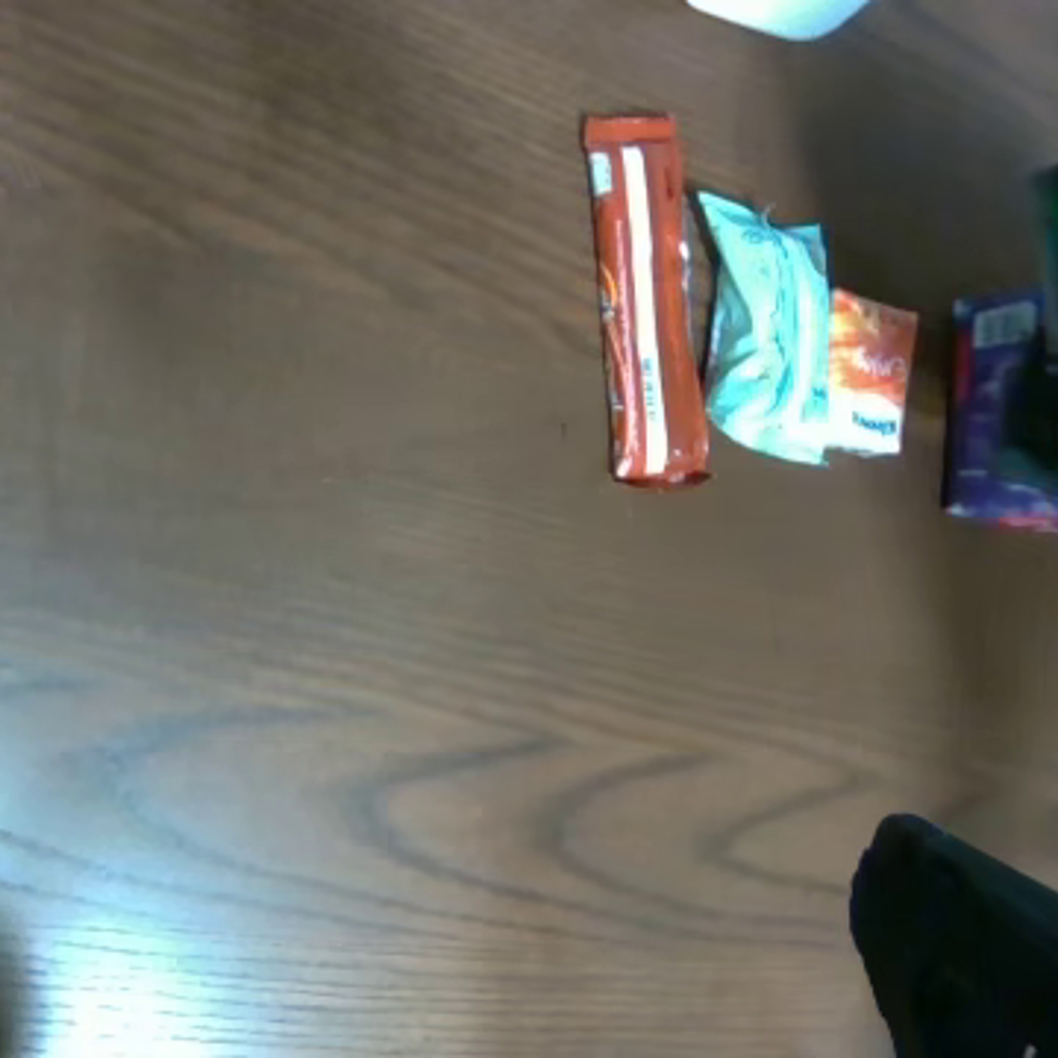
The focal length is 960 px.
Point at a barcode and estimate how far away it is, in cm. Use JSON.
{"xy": [1006, 324], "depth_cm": 49.6}
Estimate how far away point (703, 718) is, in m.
0.477
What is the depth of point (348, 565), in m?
0.418
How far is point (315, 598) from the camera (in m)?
0.413
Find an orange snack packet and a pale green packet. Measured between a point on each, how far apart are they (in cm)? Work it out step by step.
Orange snack packet: pixel (659, 421), depth ≈ 44.7 cm
Pale green packet: pixel (771, 342), depth ≈ 45.2 cm
Difference across the image ≈ 6.7 cm
Depth difference = 45.2 − 44.7 = 0.5 cm
Total distance = √(difference across the image² + depth difference²) = √(6.7² + 0.5²) = 6.7 cm
